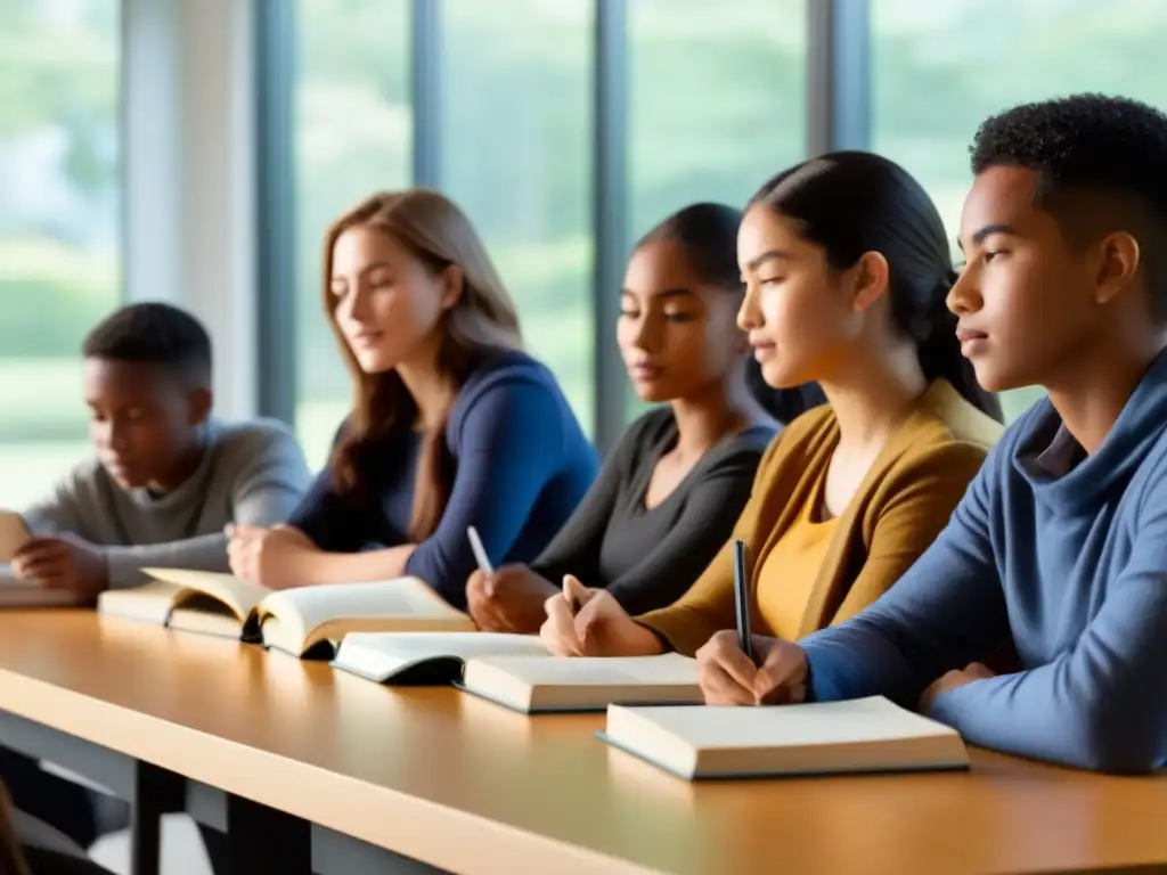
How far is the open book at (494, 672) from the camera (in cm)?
297.3
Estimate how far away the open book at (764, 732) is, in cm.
230.9
